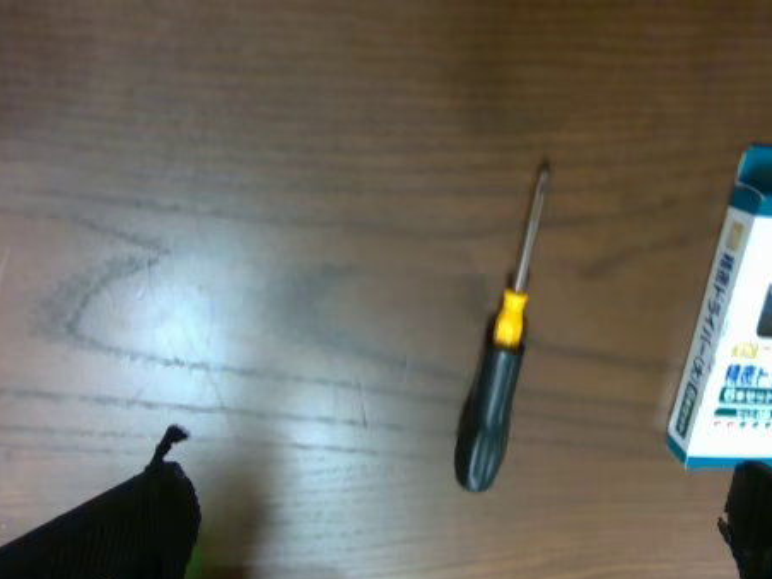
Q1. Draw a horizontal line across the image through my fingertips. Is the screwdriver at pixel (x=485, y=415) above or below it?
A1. above

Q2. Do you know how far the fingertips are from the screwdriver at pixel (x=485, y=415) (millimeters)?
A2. about 153 mm

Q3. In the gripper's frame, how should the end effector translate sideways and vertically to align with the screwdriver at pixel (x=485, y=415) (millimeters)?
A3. 12 mm to the right and 76 mm down

